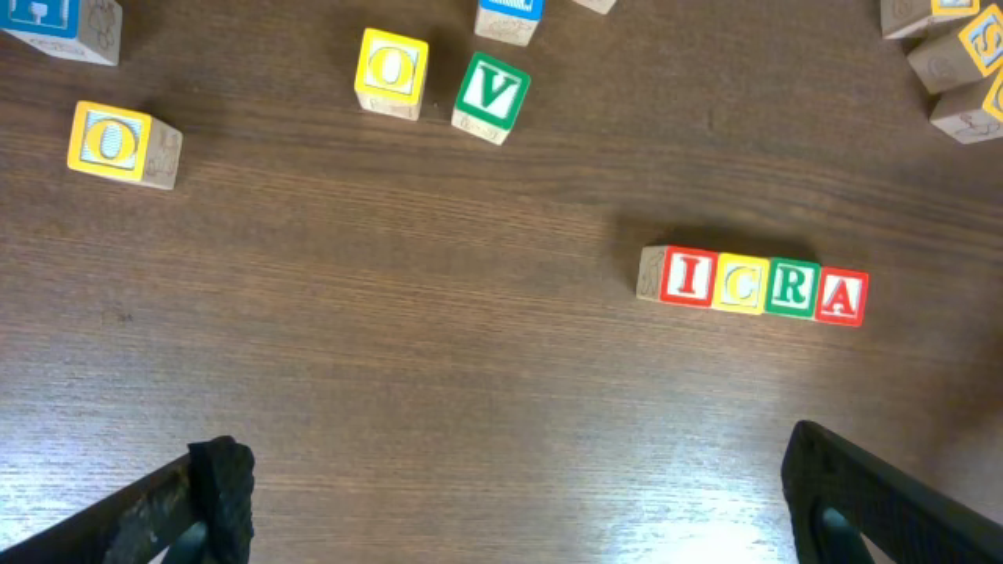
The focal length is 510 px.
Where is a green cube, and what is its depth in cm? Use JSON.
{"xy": [792, 295], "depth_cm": 27.4}
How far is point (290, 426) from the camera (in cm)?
26.7
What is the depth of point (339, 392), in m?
0.27
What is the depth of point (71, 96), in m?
0.25
